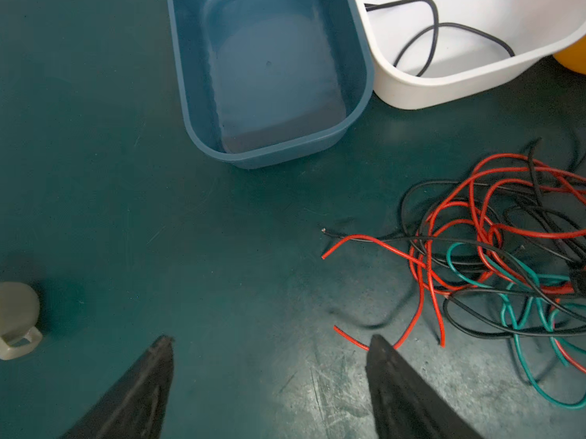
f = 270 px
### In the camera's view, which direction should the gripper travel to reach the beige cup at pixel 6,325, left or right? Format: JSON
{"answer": "left"}

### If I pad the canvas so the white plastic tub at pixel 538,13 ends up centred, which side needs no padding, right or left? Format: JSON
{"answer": "left"}

